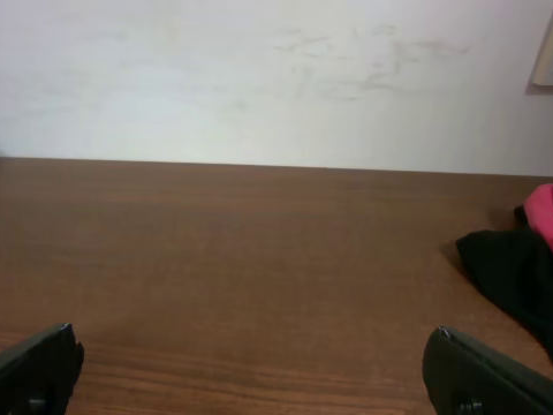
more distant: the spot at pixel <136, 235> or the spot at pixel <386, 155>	The spot at pixel <386, 155>.
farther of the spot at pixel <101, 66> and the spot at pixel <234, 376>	The spot at pixel <101, 66>.
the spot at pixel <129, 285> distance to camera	37 cm.
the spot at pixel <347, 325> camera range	33 cm.
